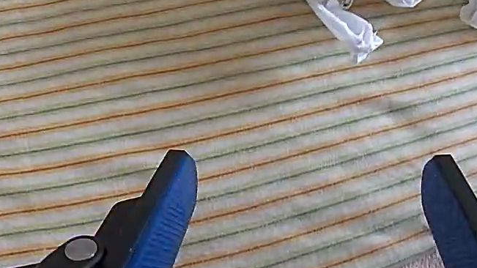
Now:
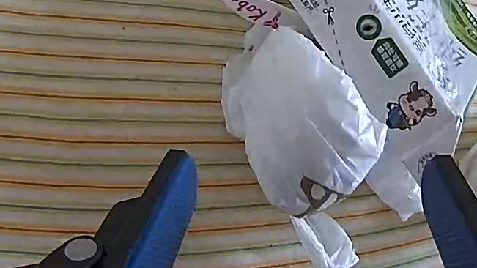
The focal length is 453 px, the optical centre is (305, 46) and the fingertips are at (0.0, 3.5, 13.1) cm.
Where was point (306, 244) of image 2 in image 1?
[333, 27]
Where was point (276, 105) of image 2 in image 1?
out of view
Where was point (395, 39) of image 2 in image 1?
out of view
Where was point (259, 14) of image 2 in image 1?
out of view
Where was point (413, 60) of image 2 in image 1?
out of view
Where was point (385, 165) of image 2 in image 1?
out of view
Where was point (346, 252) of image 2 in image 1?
[369, 32]
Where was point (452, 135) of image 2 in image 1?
out of view
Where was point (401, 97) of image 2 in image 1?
out of view
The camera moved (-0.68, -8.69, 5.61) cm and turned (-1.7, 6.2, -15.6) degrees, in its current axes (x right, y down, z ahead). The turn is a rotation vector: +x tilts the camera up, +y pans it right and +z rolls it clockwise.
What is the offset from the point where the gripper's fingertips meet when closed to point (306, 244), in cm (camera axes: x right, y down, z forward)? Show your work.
Same point in image 1: (333, 27)
Lens distortion: large, but it mostly cancels out here
Without the rotation = (333, 27) rotated by (1.7, -6.2, 15.6) degrees = (290, 15)
Disparity in y = 15 - 244 = -229 px
Pixels from centre = 15 - 46 = -31 px
Depth = (focal length * move down - pixels from centre * move ahead) / disparity = (453 * (-8.69) - (-31) * 5.61) / (-229) = (-3936.57 - (-173.91)) / (-229) = -3762.66 / (-229) = 16.4 cm
Right of the camera ~ 0.0 cm
Down from the camera ~ 7.8 cm
Offset = (right, down, depth) - fingertips = (0.0, 7.8, 16.4) - (0.0, 3.5, 13.1) = (0.0, 4.3, 3.3) cm
Between the fingers? no
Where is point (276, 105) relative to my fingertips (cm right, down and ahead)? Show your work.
Same point in image 1: out of view, so can't triangulate
Depth by eye ~ 14.4 cm
Right of the camera = (x - centre x) * depth / focal length = (276 - 305) * 14.4 / 453 = -0.9 cm
Down from the camera = (y - centre y) * depth / focal length = (105 - 46) * 14.4 / 453 = 1.9 cm
Offset = (right, down, depth) - fingertips = (-0.9, 1.9, 14.4) - (0.0, 3.5, 13.1) = (-0.9, -1.6, 1.3) cm
Between the fingers? no
